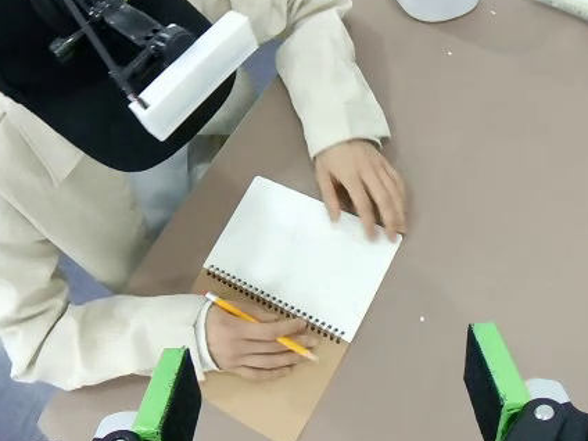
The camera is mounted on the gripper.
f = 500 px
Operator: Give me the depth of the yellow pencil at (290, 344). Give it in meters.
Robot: about 0.553 m
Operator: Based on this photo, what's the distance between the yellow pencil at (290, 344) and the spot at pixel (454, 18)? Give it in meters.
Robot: about 0.519 m
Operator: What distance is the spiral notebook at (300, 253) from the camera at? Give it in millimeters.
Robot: about 609 mm
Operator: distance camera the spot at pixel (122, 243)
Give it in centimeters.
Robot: about 66.9 cm
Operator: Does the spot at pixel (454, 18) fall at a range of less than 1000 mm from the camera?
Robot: yes
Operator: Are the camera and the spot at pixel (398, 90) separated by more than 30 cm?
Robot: yes
